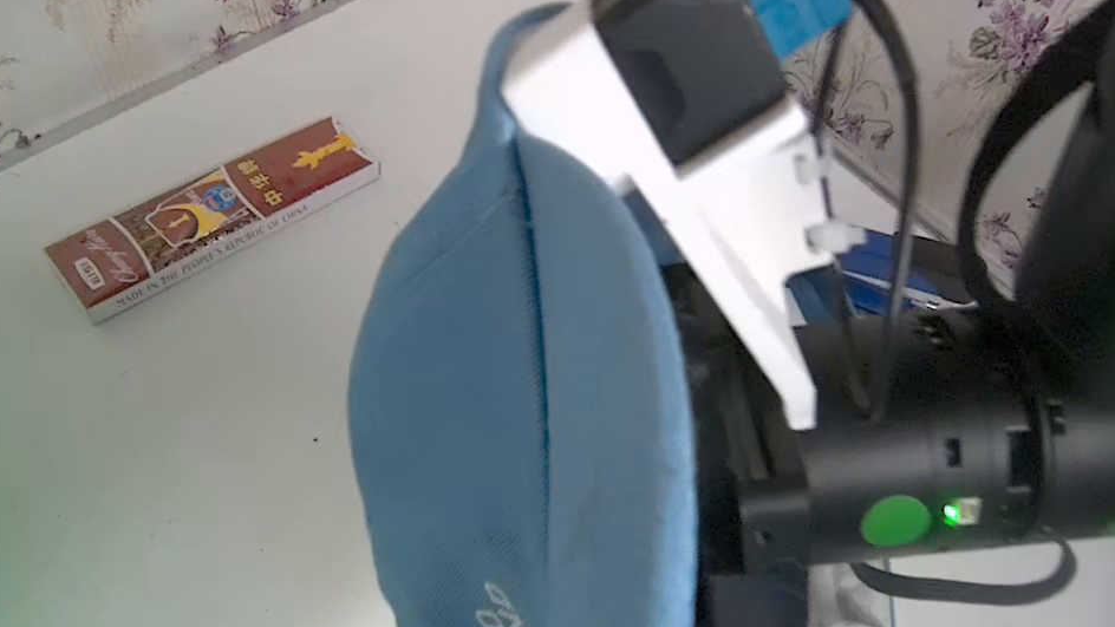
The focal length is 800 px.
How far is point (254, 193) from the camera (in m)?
0.492
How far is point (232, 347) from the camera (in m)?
0.455
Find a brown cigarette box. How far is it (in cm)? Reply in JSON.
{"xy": [136, 253], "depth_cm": 45.5}
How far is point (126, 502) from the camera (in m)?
0.403
